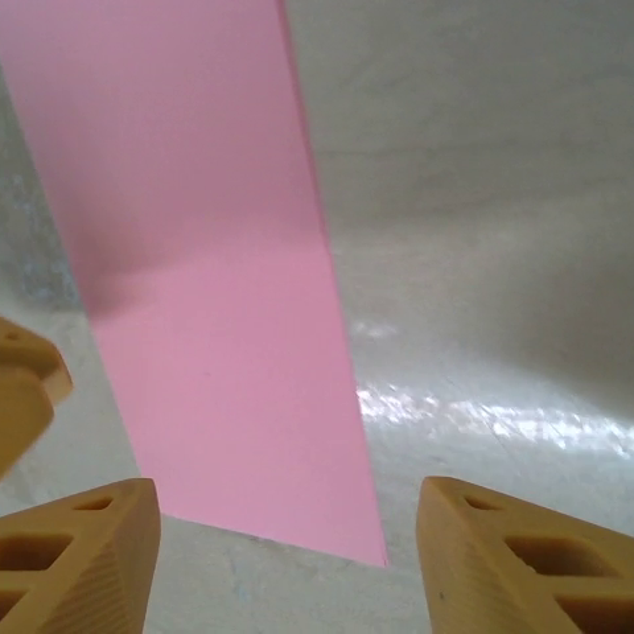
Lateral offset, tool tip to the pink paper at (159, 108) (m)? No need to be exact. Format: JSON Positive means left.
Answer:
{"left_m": 0.04}
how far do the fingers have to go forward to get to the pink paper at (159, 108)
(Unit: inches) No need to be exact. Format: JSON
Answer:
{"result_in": 3}
